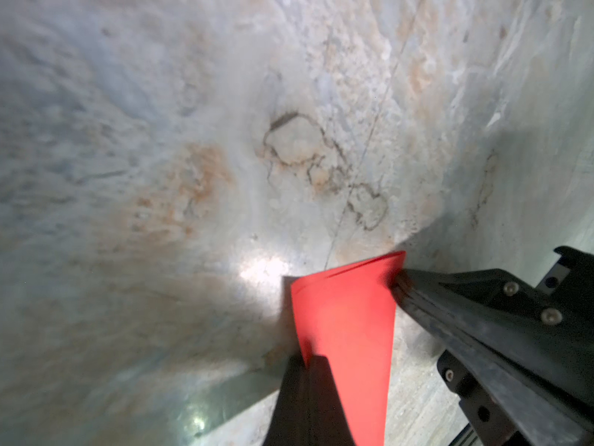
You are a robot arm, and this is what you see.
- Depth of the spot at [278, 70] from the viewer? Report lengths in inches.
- ~2.5 inches.
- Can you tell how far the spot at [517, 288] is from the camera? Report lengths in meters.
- ~0.110 meters.
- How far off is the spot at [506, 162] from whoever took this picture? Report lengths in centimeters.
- ~13.7 centimeters.
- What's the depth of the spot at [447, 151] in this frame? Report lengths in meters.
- ~0.108 meters.
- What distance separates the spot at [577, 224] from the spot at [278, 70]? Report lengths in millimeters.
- ~360 millimeters.
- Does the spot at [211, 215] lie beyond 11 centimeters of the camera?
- No.
